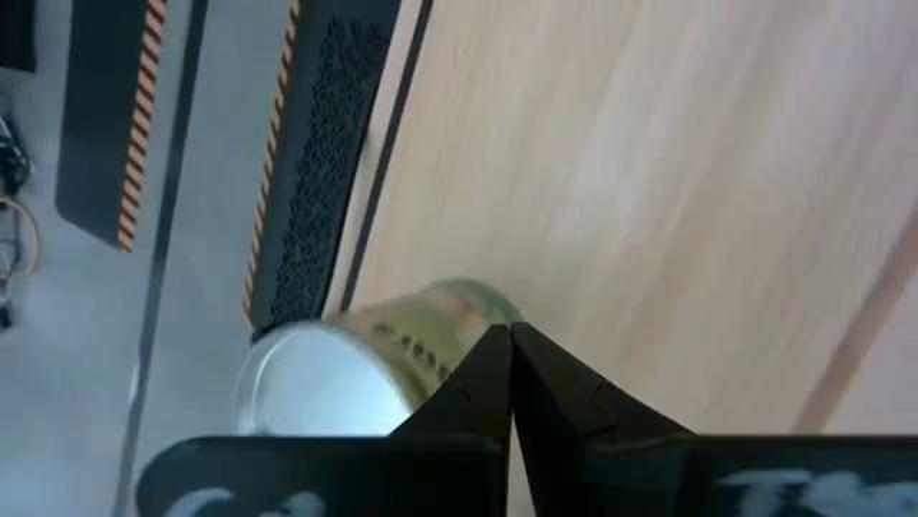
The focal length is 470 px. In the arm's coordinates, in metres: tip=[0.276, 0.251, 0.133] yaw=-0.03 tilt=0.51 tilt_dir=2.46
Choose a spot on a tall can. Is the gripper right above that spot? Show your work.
Tall can: pixel (339, 375)
Going straight down, the gripper lands at: (580, 299)
Gap right in the image ≈ -0.053 m
Gap up in the image ≈ -0.015 m
Image right, in the arm's axes = (cos(yaw), sin(yaw)) = (cos(-0.03), sin(-0.03)) = (1.000, -0.030)
Image up, in the arm's axes = (-sin(yaw), cos(yaw)) = (0.030, 1.000)
Move = gap right × image right + gap up × image up = -0.053 × (1.000, -0.030) + (-0.015) × (0.030, 1.000) = (-0.053, -0.013) m
Goal = tip + move = (0.276, 0.251) + (-0.053, -0.013) = (0.223, 0.238) m
Length of the move = √((-0.053)² + (-0.013)²) = 0.055 m
Lined up (within 0.02 m)? 0.055 ≥ 0.02, so no
